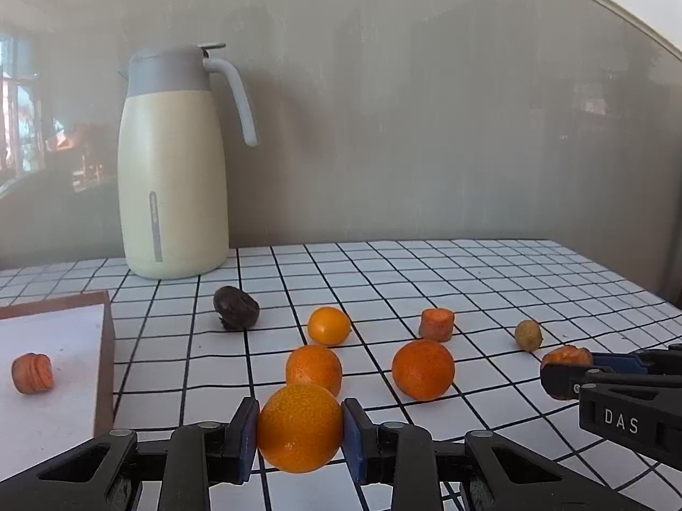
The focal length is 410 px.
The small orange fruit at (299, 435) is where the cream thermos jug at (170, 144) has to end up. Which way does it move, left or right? right
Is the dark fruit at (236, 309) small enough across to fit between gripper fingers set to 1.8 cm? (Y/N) N
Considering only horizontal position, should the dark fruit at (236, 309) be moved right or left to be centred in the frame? right
